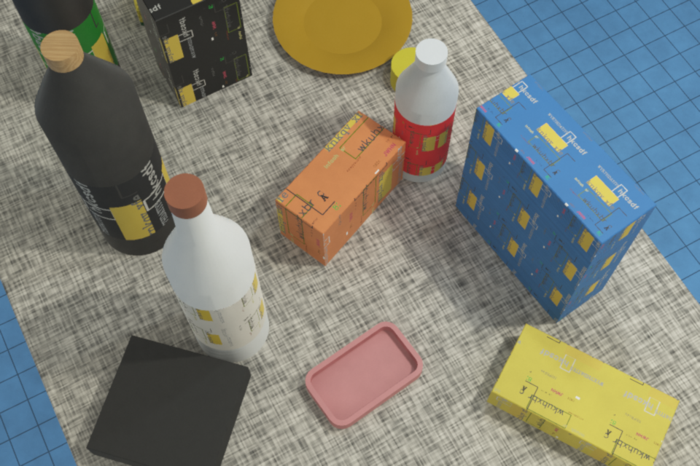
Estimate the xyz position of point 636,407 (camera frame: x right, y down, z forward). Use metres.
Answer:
(0.273, 0.166, 0.886)

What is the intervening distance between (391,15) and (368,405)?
1.578 feet

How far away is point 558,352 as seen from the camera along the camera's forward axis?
91.0cm

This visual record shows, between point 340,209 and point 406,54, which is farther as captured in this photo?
point 406,54

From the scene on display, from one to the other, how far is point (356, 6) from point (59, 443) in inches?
37.46

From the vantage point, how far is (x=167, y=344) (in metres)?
0.955

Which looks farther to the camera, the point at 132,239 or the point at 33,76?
the point at 33,76

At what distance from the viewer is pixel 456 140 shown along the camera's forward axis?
1057 millimetres

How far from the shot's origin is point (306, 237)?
3.145ft

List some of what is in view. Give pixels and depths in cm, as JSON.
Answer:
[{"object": "box", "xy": [340, 187], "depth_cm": 94.1}, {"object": "bottle", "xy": [213, 274], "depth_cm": 76.5}]

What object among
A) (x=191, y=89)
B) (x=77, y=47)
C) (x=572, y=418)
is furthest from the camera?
(x=191, y=89)

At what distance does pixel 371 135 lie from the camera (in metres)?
0.967

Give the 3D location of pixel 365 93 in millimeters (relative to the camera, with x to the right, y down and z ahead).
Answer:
(18, -163, 1086)

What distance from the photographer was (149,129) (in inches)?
33.81

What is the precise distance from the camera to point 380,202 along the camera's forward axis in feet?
3.348

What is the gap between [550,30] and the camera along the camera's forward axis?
1.990 m

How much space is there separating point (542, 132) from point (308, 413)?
1.166 feet

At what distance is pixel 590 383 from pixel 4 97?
72.8 cm
